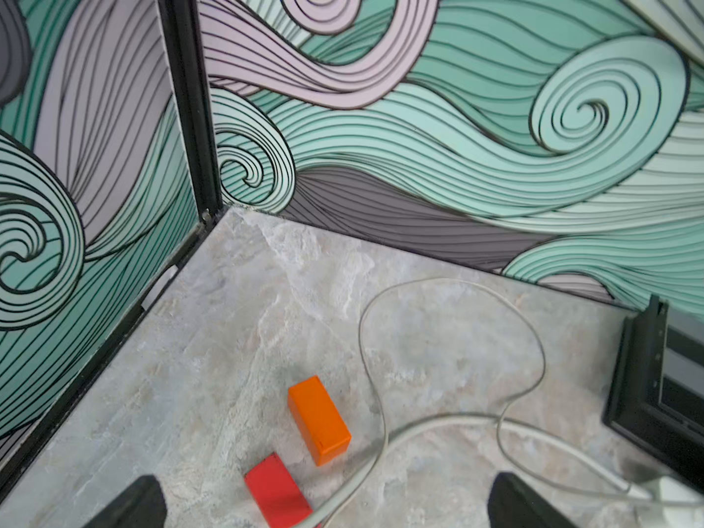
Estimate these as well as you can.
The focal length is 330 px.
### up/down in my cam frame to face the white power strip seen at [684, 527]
down

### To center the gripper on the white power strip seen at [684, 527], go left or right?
right

